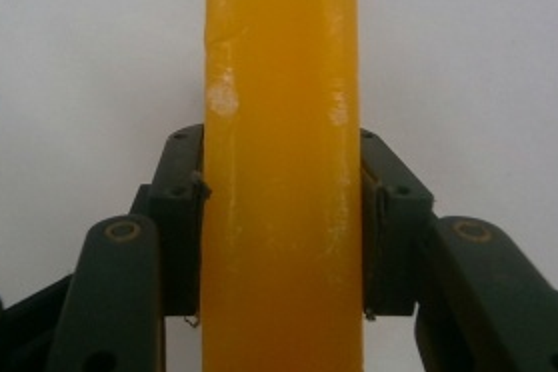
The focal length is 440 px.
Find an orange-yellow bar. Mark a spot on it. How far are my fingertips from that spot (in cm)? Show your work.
Where the fingertips would meet: at (267, 161), depth ~ 11.2 cm
Orange-yellow bar: at (283, 291), depth ~ 8.2 cm
Ahead = object depth - fingertip depth = 8.2 - 11.2 = -3.0 cm
Right of the fingertips ~ 0.1 cm
Down from the fingertips ~ 2.3 cm
Total distance = sqrt(ahead**2 + right**2 + down**2) = sqrt((-3.0)**2 + 0.1**2 + 2.3**2) = 3.8 cm
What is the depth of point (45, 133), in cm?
17.6
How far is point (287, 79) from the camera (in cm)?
8.6
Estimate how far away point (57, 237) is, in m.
0.169
